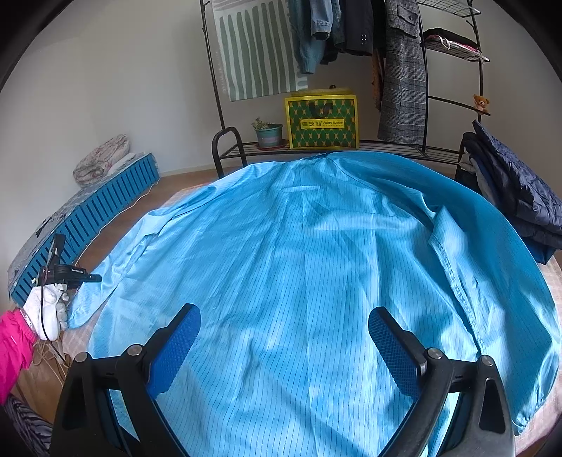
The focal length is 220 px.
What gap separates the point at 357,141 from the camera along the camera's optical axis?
2.862ft

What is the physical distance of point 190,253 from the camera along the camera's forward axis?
37.7 cm

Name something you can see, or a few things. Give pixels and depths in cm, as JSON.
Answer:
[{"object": "yellow-green bag", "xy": [321, 120], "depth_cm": 85.0}, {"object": "large light-blue pinstriped garment", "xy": [299, 264], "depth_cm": 30.4}, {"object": "black clothes rack", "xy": [426, 111], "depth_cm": 66.5}, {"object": "potted plant", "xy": [269, 134], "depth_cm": 100.2}]

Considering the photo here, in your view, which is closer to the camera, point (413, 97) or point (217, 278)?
point (217, 278)

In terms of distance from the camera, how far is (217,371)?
198 mm

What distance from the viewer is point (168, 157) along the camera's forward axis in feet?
5.554

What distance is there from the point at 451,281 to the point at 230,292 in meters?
0.305

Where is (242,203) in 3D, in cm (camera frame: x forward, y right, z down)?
(47.5, -8.8, -9.0)

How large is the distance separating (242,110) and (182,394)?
60.02 inches

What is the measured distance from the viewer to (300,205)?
416 mm

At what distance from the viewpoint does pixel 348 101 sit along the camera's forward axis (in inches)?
29.99

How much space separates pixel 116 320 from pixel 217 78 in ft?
4.005

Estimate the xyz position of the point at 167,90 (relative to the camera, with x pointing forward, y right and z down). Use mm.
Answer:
(1233, -928, -1252)

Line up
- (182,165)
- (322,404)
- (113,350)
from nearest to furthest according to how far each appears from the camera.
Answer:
1. (322,404)
2. (113,350)
3. (182,165)

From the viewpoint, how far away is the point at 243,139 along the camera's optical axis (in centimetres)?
137.6

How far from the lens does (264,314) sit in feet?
0.816

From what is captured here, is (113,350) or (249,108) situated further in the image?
(249,108)

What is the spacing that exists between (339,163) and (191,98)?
4.800ft
